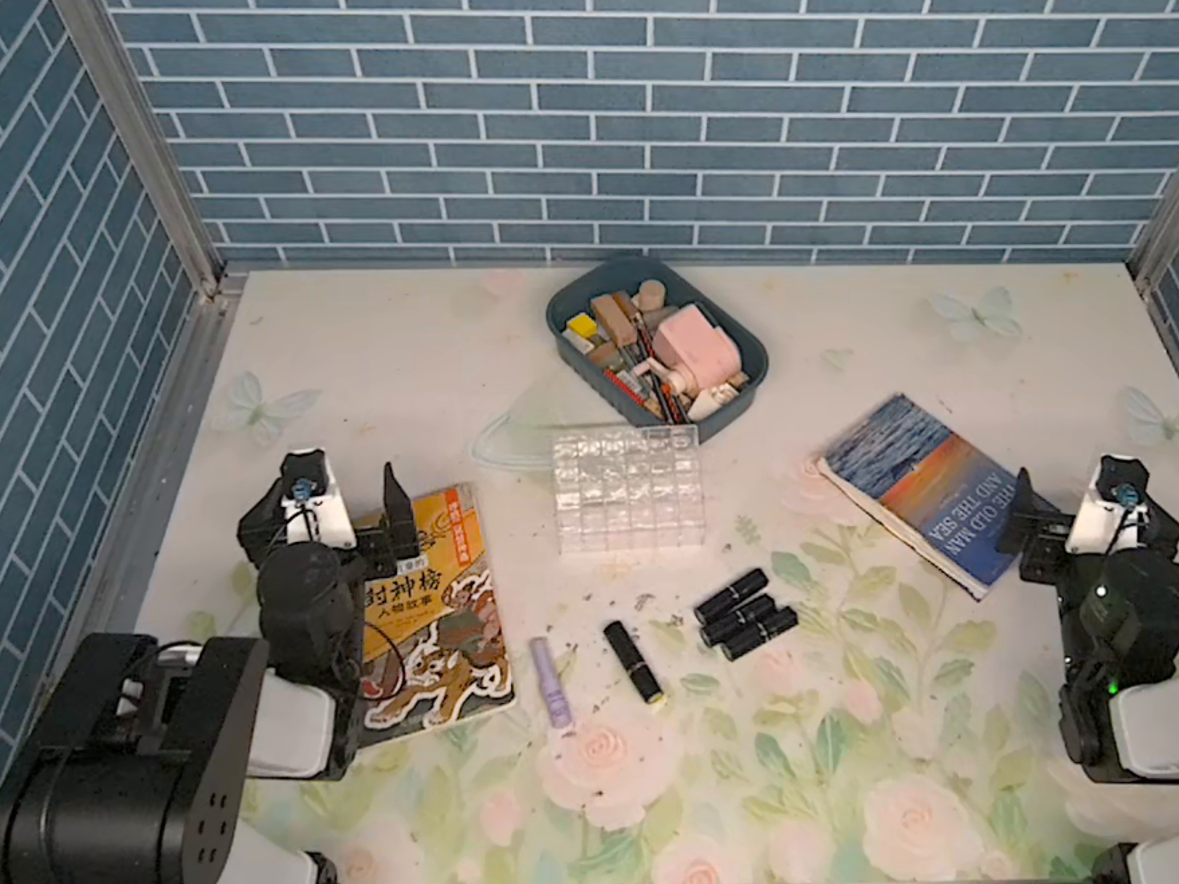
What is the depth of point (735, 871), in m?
0.805
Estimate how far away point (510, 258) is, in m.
1.272
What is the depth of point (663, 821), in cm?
82.6
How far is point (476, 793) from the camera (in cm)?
83.8
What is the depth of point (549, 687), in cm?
88.6
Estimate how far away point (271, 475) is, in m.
1.056
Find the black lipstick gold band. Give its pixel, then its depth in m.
(647, 682), 0.891 m
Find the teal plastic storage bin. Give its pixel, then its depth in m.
(644, 336), 1.119 m
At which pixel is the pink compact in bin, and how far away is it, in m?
(687, 341), 1.068 m
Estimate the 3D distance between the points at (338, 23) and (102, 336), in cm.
41.4
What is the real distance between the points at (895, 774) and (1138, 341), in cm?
63.3
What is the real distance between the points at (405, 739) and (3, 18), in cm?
73.1
